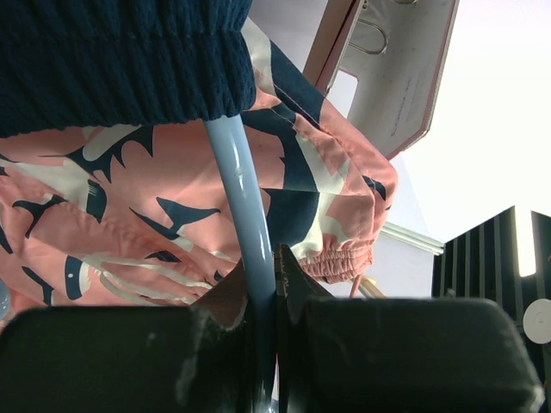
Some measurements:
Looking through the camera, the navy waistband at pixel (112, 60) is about 75 millimeters away.
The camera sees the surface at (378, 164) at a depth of 165 millimeters.
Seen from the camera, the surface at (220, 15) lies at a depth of 76 millimeters.
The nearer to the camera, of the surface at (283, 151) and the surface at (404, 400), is the surface at (404, 400).
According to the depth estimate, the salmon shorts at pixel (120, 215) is 296 millimeters from the camera.
